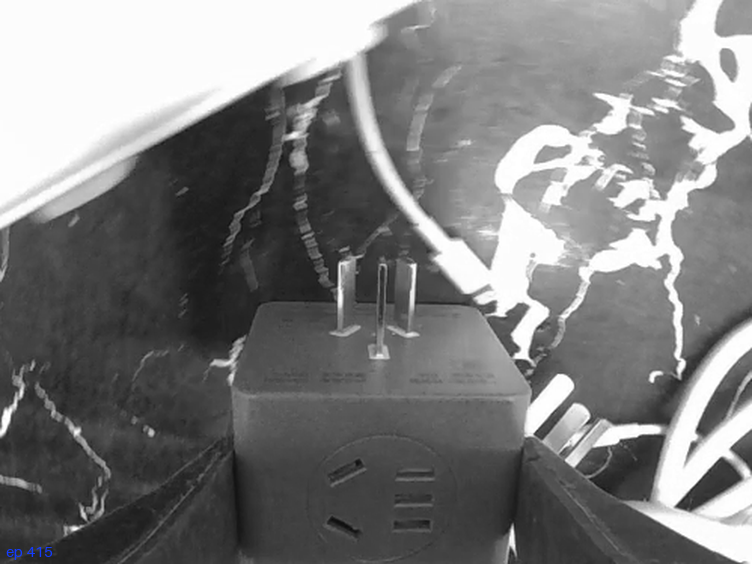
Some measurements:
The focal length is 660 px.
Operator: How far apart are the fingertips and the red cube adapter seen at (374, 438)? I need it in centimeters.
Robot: 2.0 cm
